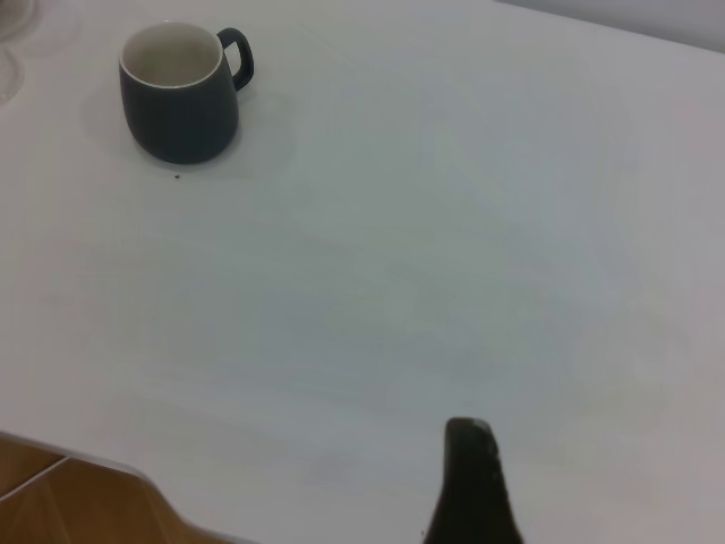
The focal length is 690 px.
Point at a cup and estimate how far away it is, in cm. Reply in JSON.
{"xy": [179, 87], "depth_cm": 53.0}
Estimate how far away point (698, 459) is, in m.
0.48
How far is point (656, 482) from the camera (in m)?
0.47
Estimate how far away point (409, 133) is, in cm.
63.2
